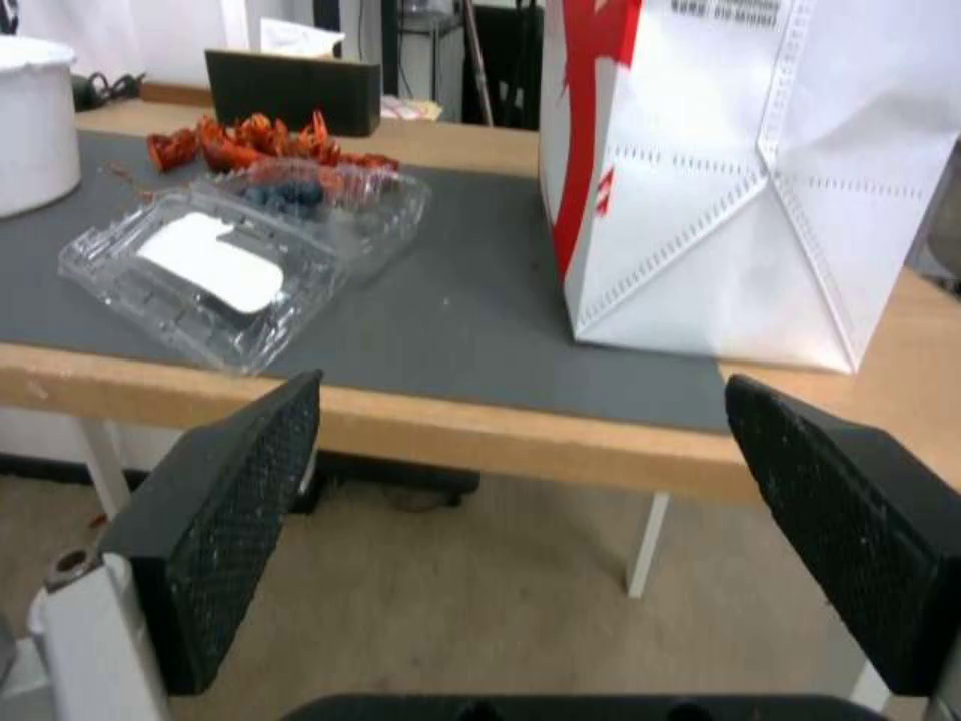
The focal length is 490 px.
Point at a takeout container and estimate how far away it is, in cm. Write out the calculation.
Pixel: (41, 156)
Opposite edges: (40, 40), (40, 205)
Size in the image = 205 - 40 = 165 px
True size ≈ 15.8 cm
Distance = focal length × true size / size in the image = 490 × 15.8 / 165 = 46.9 cm
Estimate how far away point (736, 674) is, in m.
1.043
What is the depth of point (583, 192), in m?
0.318
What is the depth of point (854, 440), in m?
0.089
